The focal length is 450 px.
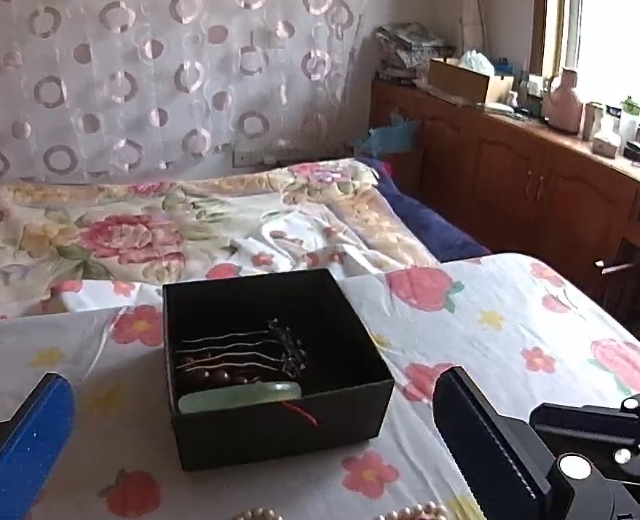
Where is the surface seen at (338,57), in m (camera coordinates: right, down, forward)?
(0.117, -0.990, 2.055)

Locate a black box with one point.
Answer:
(278, 373)

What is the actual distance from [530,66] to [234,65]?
137.5 centimetres

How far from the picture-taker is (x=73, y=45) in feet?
5.030

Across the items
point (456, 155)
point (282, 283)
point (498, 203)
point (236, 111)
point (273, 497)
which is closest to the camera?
point (273, 497)

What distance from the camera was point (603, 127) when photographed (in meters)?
1.319

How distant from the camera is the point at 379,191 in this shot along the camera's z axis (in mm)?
1377

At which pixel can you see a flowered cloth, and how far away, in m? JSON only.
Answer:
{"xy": [475, 329], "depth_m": 0.388}

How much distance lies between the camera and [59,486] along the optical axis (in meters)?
0.210

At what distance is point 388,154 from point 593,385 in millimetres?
1676

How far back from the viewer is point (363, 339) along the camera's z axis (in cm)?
28.5

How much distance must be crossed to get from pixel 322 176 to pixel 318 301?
1.096 meters

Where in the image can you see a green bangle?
[242,398]

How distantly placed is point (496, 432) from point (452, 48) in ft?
7.647

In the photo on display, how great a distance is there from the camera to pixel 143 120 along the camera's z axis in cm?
183.9

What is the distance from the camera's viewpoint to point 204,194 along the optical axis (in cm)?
127.1

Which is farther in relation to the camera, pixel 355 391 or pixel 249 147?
pixel 249 147

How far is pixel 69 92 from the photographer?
1621 millimetres

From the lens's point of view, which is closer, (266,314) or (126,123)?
(266,314)

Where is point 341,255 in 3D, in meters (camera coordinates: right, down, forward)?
(0.037, -0.007, 0.785)
